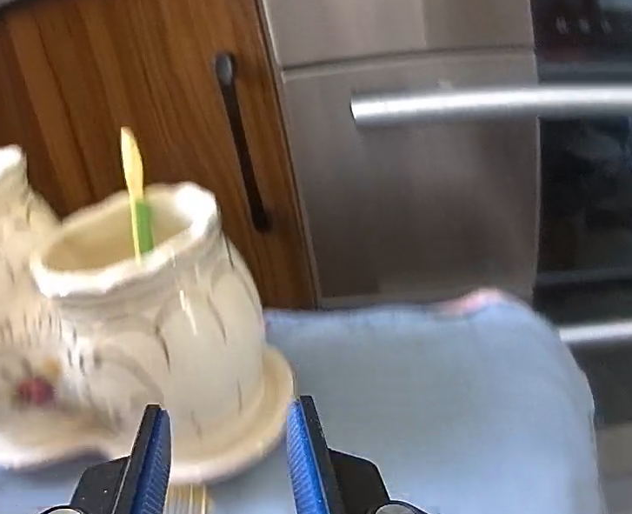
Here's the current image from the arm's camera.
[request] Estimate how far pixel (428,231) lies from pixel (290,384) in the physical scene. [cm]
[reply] Around 24.1 cm
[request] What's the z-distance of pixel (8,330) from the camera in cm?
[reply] Around 19.3 cm
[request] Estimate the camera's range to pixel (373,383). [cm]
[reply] Around 27.0 cm
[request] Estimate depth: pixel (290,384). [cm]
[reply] Around 25.3 cm
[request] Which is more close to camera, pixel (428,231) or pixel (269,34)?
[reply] Pixel (269,34)
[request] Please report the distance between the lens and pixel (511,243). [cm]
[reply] Around 44.8 cm
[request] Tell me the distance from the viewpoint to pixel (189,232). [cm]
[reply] Around 18.9 cm
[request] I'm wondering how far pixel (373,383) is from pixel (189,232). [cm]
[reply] Around 13.2 cm
